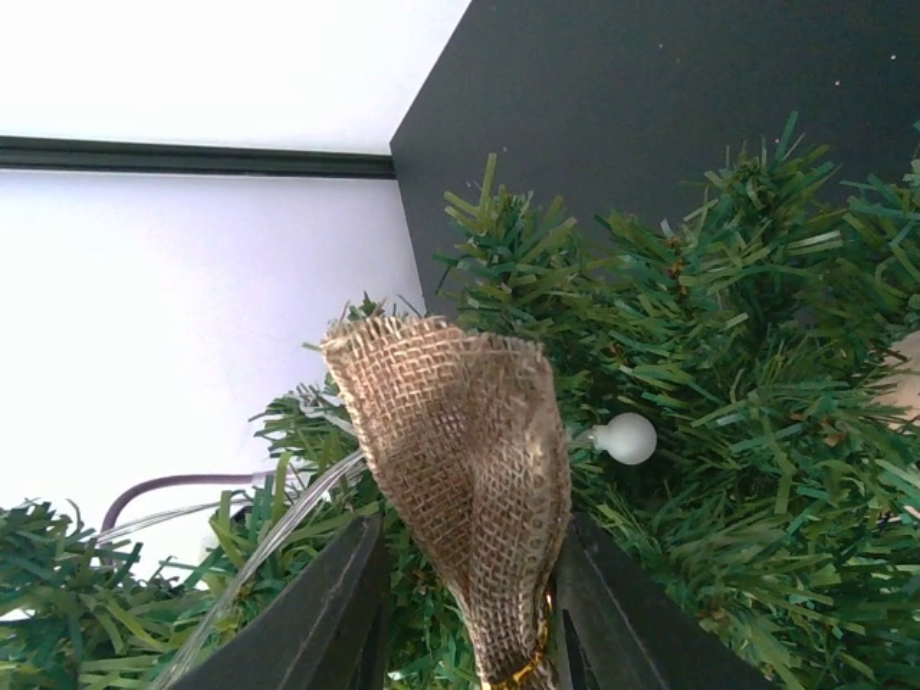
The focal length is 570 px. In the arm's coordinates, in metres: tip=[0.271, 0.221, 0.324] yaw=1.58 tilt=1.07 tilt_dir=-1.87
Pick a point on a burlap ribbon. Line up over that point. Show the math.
Burlap ribbon: pixel (452, 408)
Spot straight below the gripper: (470, 542)
Error right in the image ≈ -0.003 m
Error up in the image ≈ 0.023 m
Image right, in the arm's axes = (cos(yaw), sin(yaw)) = (cos(1.58), sin(1.58)) = (-0.009, 1.000)
Image up, in the arm's axes = (-sin(yaw), cos(yaw)) = (-1.000, -0.009)
Move = error right × image right + error up × image up = -0.003 × (-0.009, 1.000) + 0.023 × (-1.000, -0.009) = (-0.023, -0.003) m
Goal = tip + move = (0.271, 0.221) + (-0.023, -0.003) = (0.248, 0.218) m
Length of the move = √((-0.023)² + (-0.003)²) = 0.023 m
Lined up before the move (within 0.02 m)? 0.023 ≥ 0.02, so no
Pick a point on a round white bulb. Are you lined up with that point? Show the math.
Round white bulb: pixel (627, 437)
Spot straight below the gripper: (470, 542)
Error right in the image ≈ -0.038 m (measured parallel to the ground, though from here the point appears right of the landing spot)
Error up in the image ≈ -0.007 m (measured parallel to the ground, though from here the point appears above the landing spot)
Image right, in the arm's axes = (cos(yaw), sin(yaw)) = (cos(1.58), sin(1.58)) = (-0.009, 1.000)
Image up, in the arm's axes = (-sin(yaw), cos(yaw)) = (-1.000, -0.009)
Move = error right × image right + error up × image up = -0.038 × (-0.009, 1.000) + (-0.007) × (-1.000, -0.009) = (0.007, -0.038) m
Goal = tip + move = (0.271, 0.221) + (0.007, -0.038) = (0.278, 0.183) m
Length of the move = √(0.007² + (-0.038)²) = 0.039 m
Lined up (within 0.02 m)? 0.039 ≥ 0.02, so no
